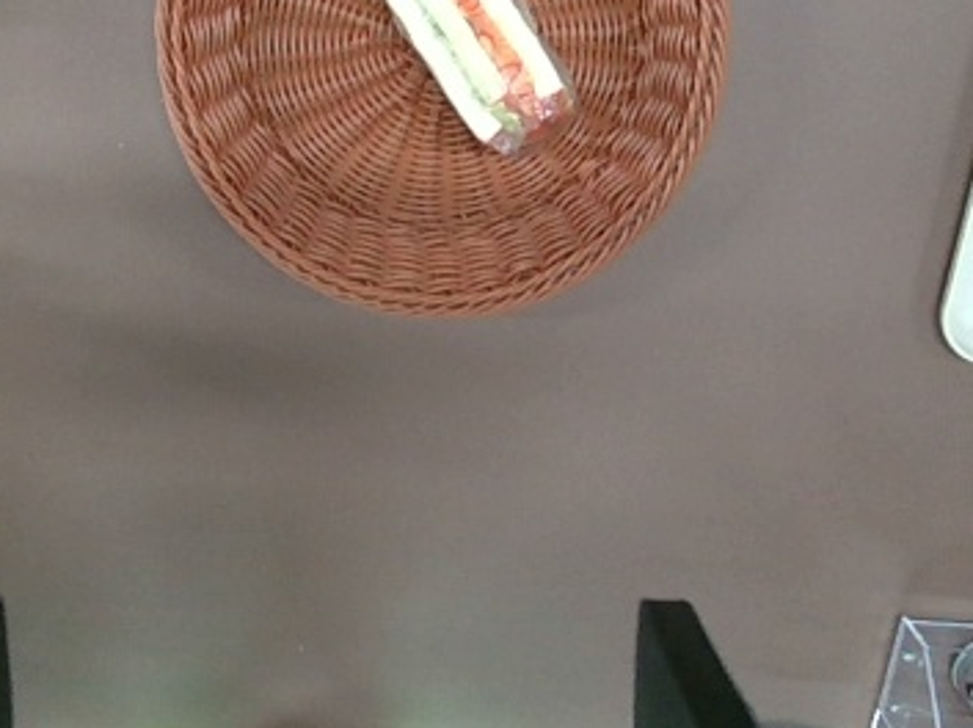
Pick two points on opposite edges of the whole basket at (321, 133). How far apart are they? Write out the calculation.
Real span: about 28.9 cm
Edges: (158, 26), (726, 26)
Span in pixels = 726 - 158 = 568 px
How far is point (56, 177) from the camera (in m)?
0.627
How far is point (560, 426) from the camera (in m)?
0.672
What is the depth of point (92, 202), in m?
0.631
